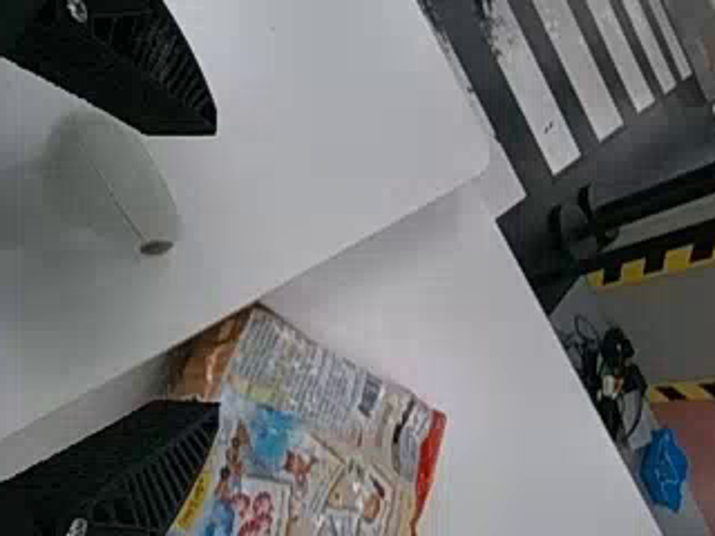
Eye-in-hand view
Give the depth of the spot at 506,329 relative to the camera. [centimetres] roughly 58.9cm
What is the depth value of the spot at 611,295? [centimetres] roughly 213.2cm
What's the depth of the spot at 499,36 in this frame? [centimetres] roughly 244.4cm
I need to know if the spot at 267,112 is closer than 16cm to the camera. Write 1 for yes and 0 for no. 0
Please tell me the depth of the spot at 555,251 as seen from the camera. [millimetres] roughly 2181mm
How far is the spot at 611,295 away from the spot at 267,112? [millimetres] roughly 2152mm
